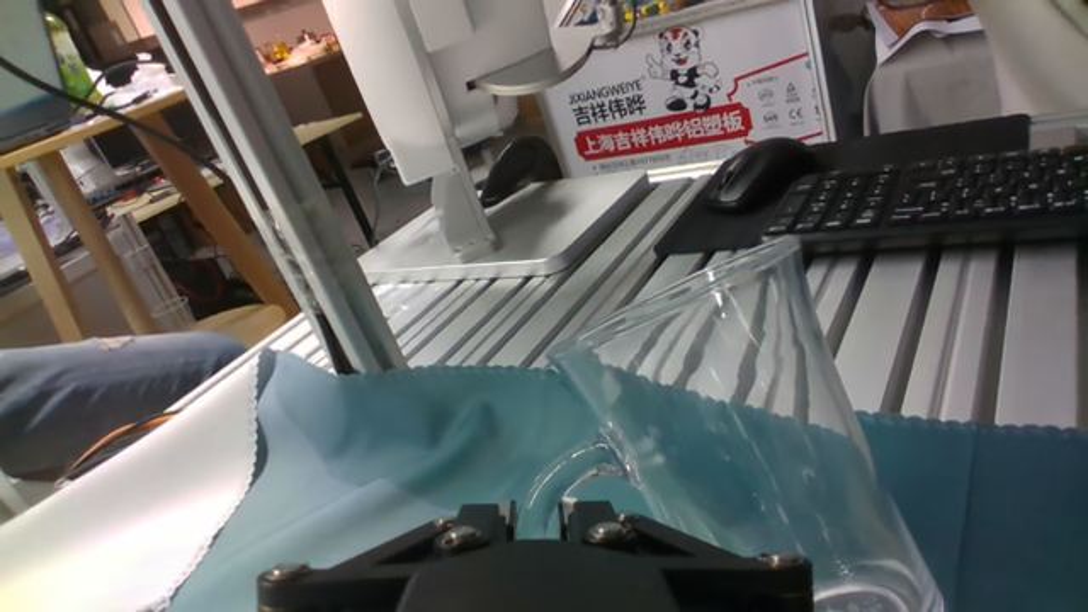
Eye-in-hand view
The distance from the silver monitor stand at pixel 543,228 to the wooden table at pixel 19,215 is 1.141 m.
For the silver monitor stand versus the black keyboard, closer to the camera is the black keyboard.
